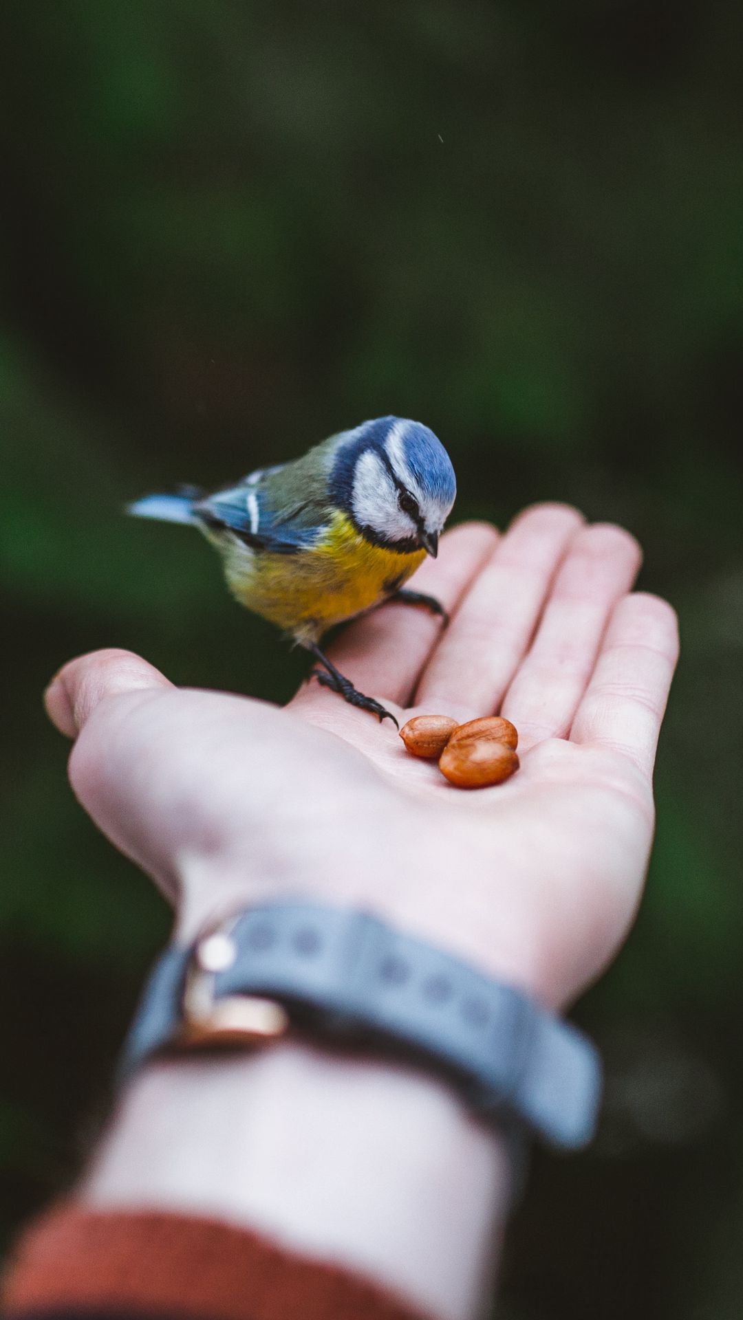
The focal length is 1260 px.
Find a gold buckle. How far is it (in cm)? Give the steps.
Pixel: (228, 1008)
Endpoints: (199, 940), (243, 1047)
Size in the image = √((243 - 199)² + (1047 - 940)²) = 116 px
Actual size ≈ 1.7 cm
Depth = focal length · actual size / size in the image = 1260 · 1.7 / 116 = 18.5 cm
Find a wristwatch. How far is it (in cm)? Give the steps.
Pixel: (371, 1011)
Endpoints: (160, 960), (596, 1071)
Size in the image = √((596 - 160)² + (1071 - 960)²) = 450 px
Actual size ≈ 6.6 cm
Depth = focal length · actual size / size in the image = 1260 · 6.6 / 450 = 18.5 cm
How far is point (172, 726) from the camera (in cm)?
23.3
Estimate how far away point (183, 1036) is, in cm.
18.3
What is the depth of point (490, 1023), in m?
0.184
